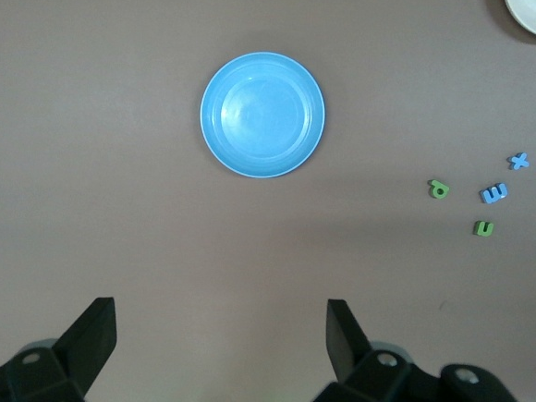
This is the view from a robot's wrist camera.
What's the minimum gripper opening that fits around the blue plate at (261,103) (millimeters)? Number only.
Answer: 200
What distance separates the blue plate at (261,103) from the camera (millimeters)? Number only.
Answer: 592
